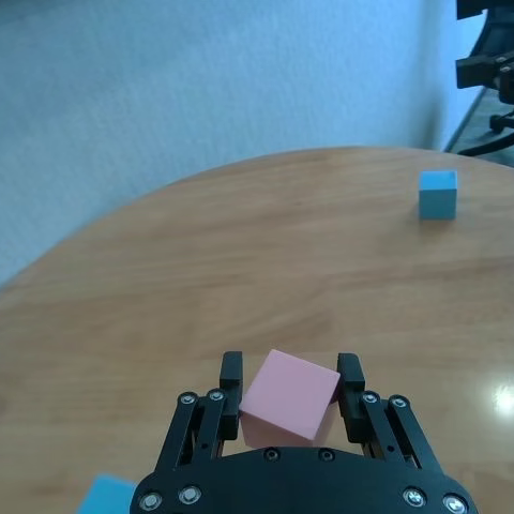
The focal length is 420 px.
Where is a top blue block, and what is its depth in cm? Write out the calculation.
Pixel: (443, 179)
Endpoints: (419, 179), (456, 179)
Apparent size = 456 − 419 = 37 px
Physical size ≈ 3.0 cm
Distance = focal length × physical size ÷ apparent size = 420 × 3.0 ÷ 37 = 34.1 cm
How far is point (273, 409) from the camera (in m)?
0.152
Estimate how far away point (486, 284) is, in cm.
29.6
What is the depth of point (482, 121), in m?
2.041
